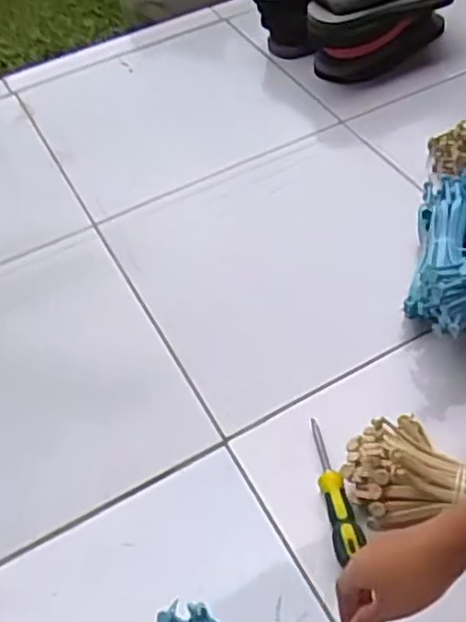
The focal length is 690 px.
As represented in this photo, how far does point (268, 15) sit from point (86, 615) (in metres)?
0.883

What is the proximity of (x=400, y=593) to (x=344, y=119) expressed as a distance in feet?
2.451

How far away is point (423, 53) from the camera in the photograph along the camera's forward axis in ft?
3.534

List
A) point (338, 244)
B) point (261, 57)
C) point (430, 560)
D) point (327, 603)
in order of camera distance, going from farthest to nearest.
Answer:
point (261, 57) → point (338, 244) → point (327, 603) → point (430, 560)

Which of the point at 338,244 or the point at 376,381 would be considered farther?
the point at 338,244

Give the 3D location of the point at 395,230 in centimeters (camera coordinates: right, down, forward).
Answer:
(25.3, -12.4, 104.9)

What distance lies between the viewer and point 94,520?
65.3 centimetres

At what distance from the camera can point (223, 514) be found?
2.120ft

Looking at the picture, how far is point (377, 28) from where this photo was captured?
39.89 inches

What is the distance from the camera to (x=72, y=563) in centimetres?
63.8

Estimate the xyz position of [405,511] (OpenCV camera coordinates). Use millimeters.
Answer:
(152, 175, 590)

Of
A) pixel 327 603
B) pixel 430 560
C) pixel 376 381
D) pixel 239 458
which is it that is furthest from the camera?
pixel 376 381

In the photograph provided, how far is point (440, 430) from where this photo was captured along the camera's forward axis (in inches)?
30.62

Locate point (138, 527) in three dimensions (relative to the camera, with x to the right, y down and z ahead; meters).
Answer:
(-0.085, 0.200, 0.645)

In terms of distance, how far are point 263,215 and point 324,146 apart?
13.4cm

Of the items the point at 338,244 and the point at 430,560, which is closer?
the point at 430,560

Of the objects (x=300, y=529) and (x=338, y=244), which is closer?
(x=300, y=529)

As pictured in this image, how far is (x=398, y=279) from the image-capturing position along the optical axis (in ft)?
3.565

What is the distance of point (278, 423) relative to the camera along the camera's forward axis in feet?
2.292

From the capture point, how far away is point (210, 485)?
661mm

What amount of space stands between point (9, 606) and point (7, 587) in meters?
0.016

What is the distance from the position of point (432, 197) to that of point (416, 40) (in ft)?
1.216

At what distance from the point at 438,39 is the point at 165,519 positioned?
849 millimetres
